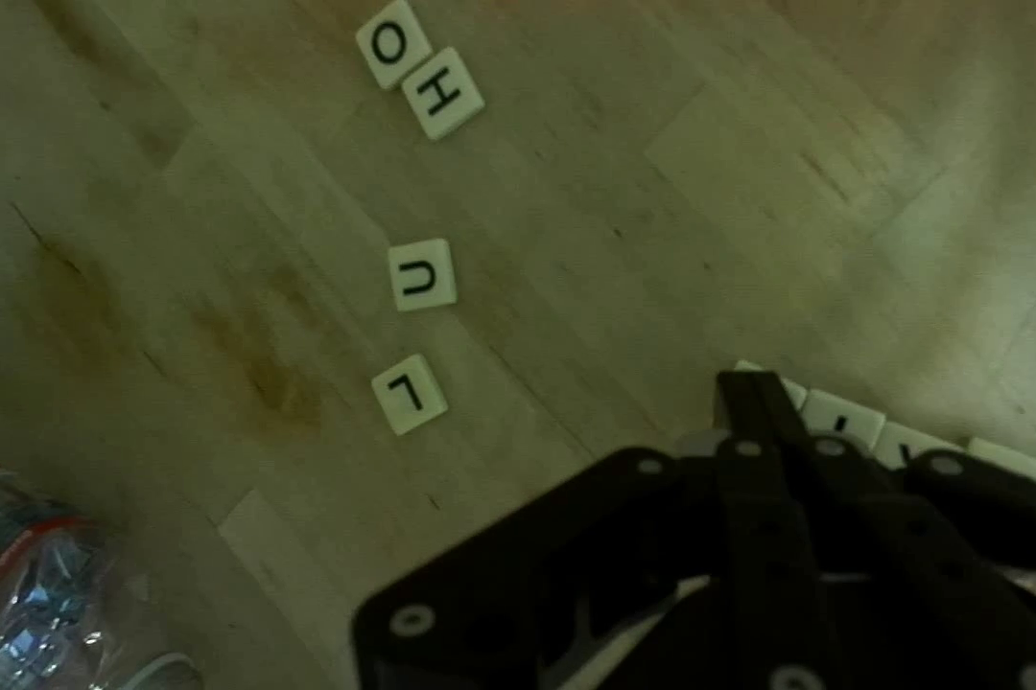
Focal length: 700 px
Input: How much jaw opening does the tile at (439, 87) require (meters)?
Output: 0.02 m
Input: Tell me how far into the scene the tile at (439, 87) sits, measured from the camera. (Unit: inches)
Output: 8 in
